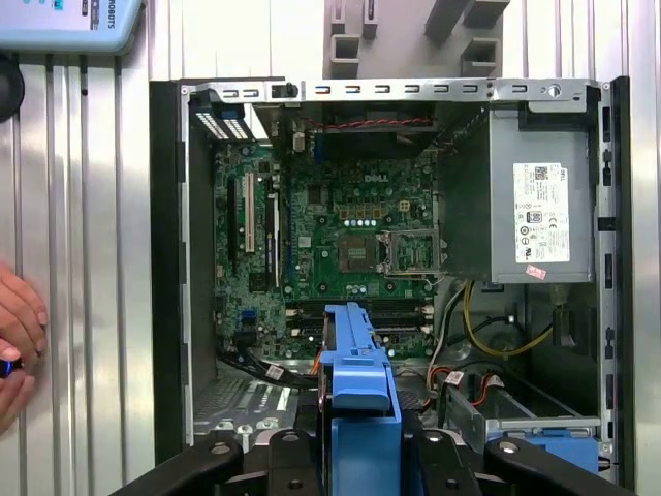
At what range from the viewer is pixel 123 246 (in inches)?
18.80

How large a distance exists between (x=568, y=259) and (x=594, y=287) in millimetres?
30

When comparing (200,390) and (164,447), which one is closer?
(164,447)

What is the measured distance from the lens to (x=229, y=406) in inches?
14.30

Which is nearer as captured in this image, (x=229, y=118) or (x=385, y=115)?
(x=385, y=115)

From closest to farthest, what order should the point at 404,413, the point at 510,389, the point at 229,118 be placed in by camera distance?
the point at 404,413
the point at 229,118
the point at 510,389

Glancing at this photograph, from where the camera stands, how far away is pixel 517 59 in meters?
0.480

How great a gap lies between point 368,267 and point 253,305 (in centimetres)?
13.4

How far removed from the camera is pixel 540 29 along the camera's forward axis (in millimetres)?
481

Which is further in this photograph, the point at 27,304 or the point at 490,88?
the point at 27,304

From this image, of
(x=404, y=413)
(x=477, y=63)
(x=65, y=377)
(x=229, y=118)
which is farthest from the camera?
(x=65, y=377)

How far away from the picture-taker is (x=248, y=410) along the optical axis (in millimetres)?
352

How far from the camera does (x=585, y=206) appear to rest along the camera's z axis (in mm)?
318

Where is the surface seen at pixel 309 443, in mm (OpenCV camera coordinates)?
(-5, 52, 110)

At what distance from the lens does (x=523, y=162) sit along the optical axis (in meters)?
0.319

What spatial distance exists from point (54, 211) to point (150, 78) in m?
0.193

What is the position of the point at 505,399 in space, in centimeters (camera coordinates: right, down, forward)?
(16.5, 13.6, 37.8)

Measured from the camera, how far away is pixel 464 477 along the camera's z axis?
0.306 feet

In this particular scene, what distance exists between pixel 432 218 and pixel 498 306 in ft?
0.419

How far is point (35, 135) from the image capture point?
0.476m

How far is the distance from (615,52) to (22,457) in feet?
2.772

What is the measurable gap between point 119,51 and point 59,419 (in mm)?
428

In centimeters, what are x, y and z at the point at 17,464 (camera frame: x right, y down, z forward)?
(-36.3, 24.7, 47.3)
